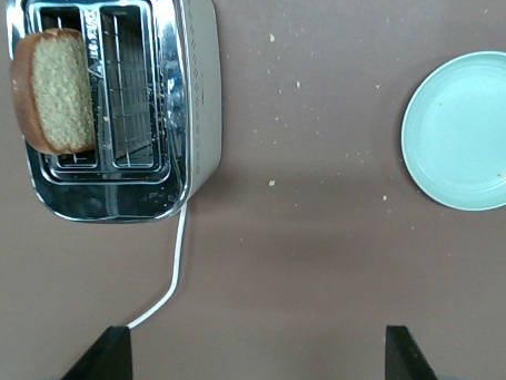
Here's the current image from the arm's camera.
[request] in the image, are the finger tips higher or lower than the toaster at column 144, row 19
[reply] lower
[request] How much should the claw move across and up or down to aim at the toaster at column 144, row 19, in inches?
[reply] left: 4.3 inches, up: 6.7 inches
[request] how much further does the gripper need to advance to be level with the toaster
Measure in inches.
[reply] 8.2 inches
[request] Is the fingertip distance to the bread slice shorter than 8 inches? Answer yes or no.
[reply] no
